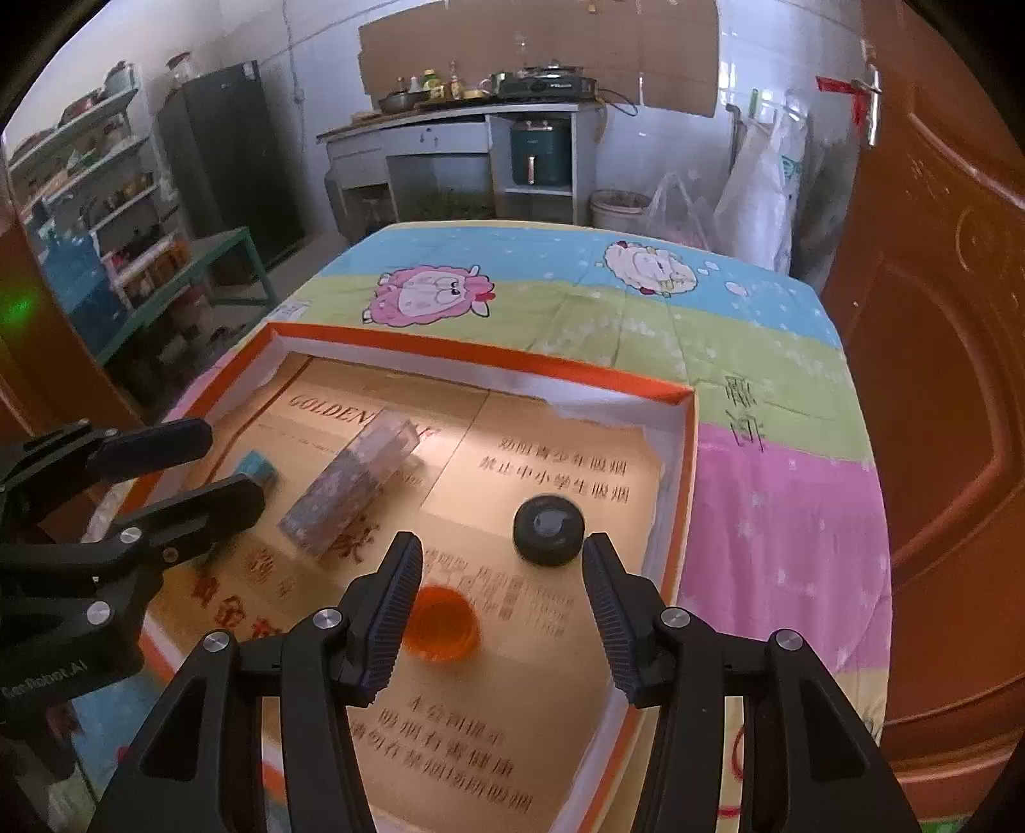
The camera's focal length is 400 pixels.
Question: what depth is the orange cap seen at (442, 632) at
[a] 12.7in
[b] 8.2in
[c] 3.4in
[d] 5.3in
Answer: d

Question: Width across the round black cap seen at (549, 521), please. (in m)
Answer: 0.029m.

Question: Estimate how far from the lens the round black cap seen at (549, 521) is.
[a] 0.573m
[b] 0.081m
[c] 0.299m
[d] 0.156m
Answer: d

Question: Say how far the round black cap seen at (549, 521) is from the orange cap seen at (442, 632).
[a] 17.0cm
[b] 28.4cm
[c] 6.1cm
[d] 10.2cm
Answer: c

